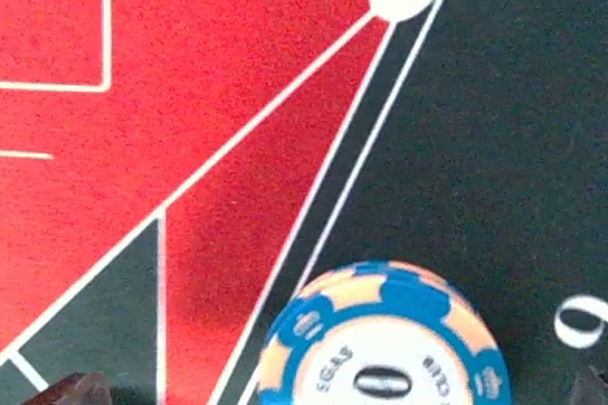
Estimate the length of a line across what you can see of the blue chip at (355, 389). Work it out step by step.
Real size ≈ 3.9 cm
Edge pixels: (259, 389), (509, 389)
Apparent size = 509 − 259 = 250 px
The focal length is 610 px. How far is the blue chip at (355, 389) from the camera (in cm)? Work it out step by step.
Distance from the camera = focal length × real size ÷ apparent size = 610 × 3.9 ÷ 250 = 9.5 cm
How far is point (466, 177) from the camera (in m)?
0.102
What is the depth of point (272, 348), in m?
0.097
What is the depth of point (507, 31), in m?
0.098
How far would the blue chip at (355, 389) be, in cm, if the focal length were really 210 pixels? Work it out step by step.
Distance from the camera = focal length × real size ÷ apparent size = 210 × 3.9 ÷ 250 = 3.3 cm
